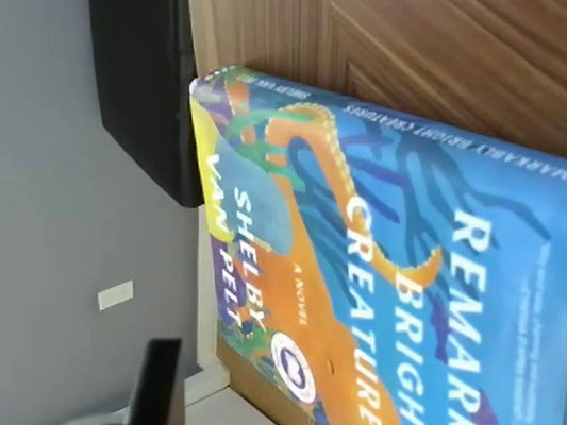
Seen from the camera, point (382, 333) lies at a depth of 30.4 centimetres.
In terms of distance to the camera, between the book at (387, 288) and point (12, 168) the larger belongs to point (12, 168).
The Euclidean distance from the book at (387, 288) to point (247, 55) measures 16.3 centimetres.
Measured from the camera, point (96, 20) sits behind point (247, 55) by 165.5 centimetres.
